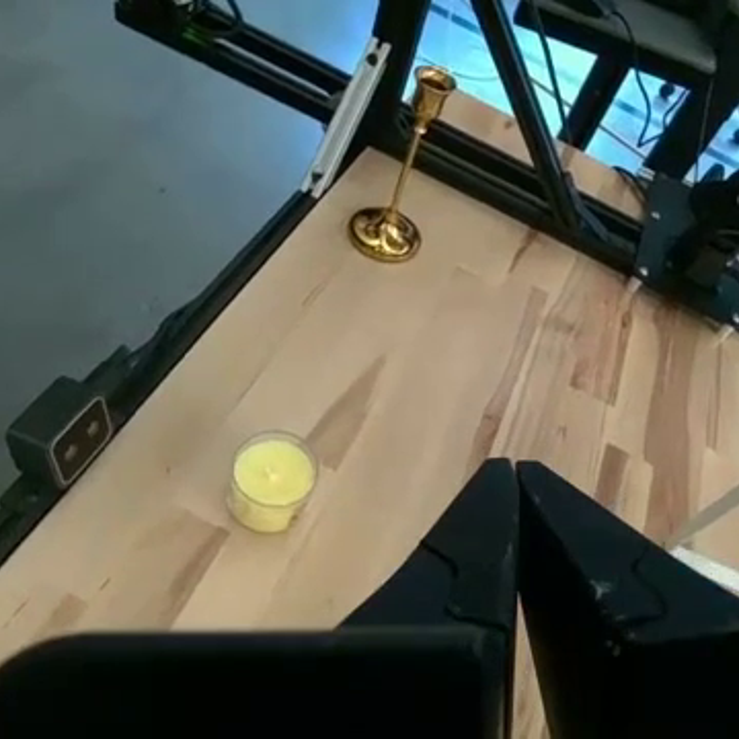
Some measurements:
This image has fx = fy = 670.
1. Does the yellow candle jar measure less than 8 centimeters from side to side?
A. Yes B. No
A
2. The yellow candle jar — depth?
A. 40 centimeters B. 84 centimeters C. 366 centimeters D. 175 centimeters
A
